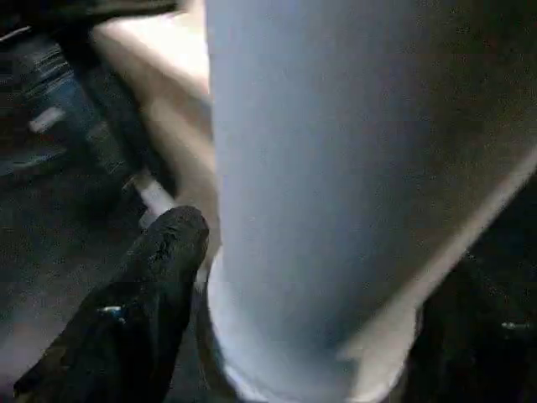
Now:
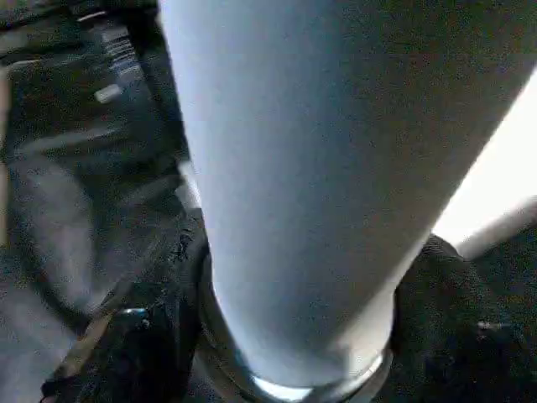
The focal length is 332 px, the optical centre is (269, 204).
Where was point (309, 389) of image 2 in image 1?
out of view
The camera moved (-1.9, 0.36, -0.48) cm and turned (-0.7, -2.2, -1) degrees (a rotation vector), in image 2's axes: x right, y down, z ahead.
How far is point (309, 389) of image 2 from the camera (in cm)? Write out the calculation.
In image 1: out of view, so can't triangulate
Depth ~ 8.8 cm
